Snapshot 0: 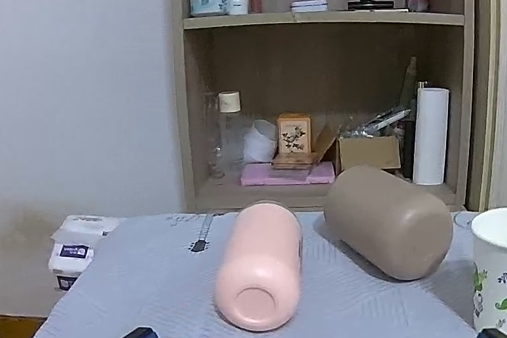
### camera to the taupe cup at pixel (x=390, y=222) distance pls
Roughly 385 millimetres.

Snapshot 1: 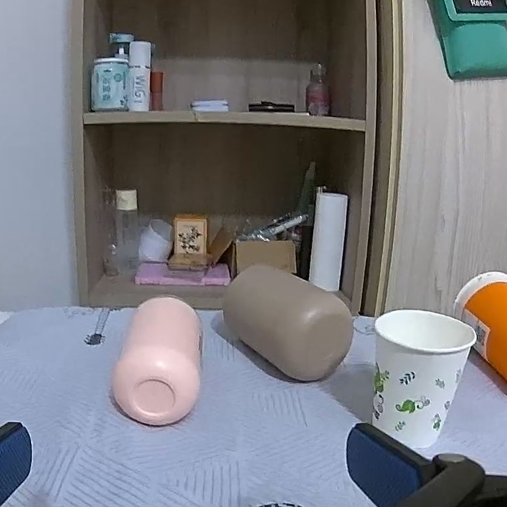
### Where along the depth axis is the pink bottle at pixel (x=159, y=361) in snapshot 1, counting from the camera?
Looks like 324 millimetres.

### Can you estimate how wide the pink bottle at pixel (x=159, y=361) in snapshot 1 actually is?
Somewhere near 57 millimetres.

